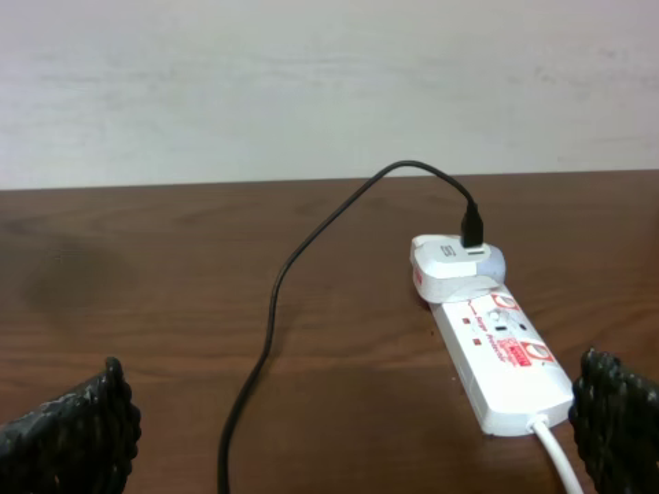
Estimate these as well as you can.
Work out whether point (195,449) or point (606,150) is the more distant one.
point (606,150)
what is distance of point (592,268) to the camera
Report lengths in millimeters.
about 435 millimetres
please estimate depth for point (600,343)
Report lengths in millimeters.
about 346 millimetres
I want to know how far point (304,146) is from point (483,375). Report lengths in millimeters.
about 405 millimetres
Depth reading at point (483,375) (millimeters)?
about 288 millimetres
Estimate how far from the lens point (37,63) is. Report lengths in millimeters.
about 527 millimetres
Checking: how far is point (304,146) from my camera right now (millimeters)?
about 600 millimetres
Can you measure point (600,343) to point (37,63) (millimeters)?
about 655 millimetres
